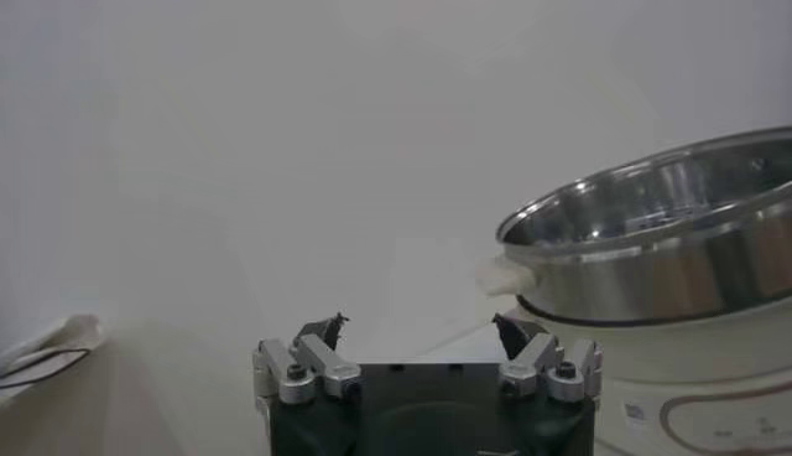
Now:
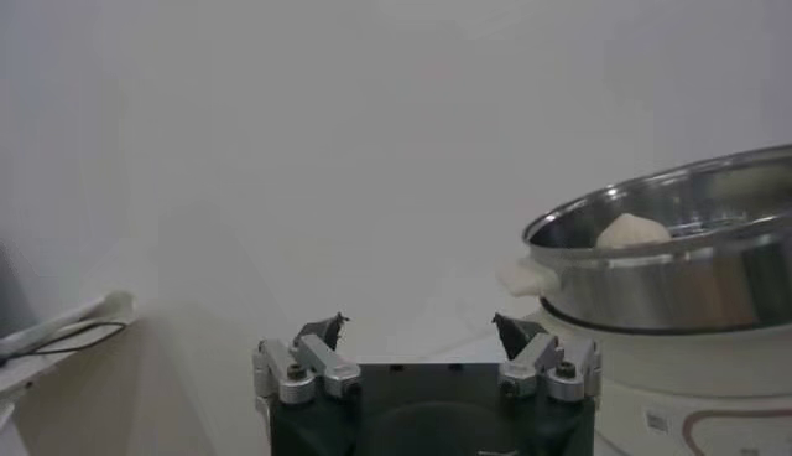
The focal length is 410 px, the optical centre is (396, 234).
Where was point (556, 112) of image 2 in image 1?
[522, 110]
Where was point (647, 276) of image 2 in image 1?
[619, 269]
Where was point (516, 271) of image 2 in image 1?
[491, 271]
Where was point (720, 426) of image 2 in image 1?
[695, 411]
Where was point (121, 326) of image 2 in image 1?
[85, 352]
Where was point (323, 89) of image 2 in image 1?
[288, 96]
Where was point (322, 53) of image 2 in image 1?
[285, 59]
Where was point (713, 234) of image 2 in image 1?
[679, 224]
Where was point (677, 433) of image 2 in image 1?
[655, 420]
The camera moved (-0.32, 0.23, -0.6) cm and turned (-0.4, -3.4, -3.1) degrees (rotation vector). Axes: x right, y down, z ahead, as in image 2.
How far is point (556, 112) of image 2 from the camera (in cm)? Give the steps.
In image 1: (522, 110)
Lens distortion: small
With the camera's turn undone = (522, 110) rotated by (0.4, 3.4, 3.1) degrees = (556, 112)
Parallax in x = 556 - 556 = 0 px, too small to triangulate
Estimated depth ≈ 67.0 cm
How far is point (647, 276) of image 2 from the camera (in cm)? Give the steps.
In image 1: (619, 269)
Lens distortion: small
With the camera's turn undone = (619, 269) rotated by (0.4, 3.4, 3.1) degrees = (649, 280)
Parallax in y = 280 - 276 = 4 px, too small to triangulate
Estimated depth ≈ 29.7 cm
